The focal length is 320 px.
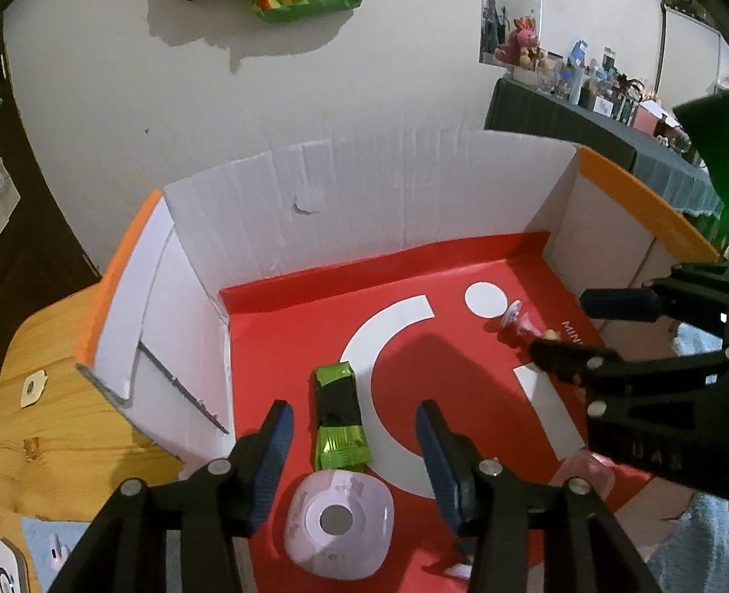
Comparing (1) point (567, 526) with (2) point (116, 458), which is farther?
(2) point (116, 458)

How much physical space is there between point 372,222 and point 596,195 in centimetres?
18.6

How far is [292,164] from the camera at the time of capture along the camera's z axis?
16.8 centimetres

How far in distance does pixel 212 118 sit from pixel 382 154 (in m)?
1.027

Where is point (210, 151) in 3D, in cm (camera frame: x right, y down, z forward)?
(-54.9, -54.4, 96.1)

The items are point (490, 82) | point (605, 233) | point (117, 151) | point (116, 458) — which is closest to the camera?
point (116, 458)

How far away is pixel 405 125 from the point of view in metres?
1.088

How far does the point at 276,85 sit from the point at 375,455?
43.75 inches

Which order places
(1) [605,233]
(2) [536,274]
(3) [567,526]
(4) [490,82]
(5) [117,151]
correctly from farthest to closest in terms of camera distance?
(4) [490,82], (5) [117,151], (2) [536,274], (1) [605,233], (3) [567,526]

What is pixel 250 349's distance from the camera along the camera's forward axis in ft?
0.671

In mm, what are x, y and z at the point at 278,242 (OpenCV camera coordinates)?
(-56, -36, 200)

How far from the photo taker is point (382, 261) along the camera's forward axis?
0.231m

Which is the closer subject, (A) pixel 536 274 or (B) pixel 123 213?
(A) pixel 536 274

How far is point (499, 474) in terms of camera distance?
0.066m

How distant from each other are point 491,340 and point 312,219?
5.63 inches

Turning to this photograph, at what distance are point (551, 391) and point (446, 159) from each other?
0.547 feet

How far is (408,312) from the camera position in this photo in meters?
0.219

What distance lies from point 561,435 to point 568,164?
8.12 inches

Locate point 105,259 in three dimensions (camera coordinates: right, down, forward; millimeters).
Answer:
(-1197, -210, 1090)

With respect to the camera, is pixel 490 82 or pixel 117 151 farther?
pixel 490 82

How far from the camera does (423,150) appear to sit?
0.185 meters

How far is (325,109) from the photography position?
0.972 m

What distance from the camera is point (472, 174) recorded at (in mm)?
203
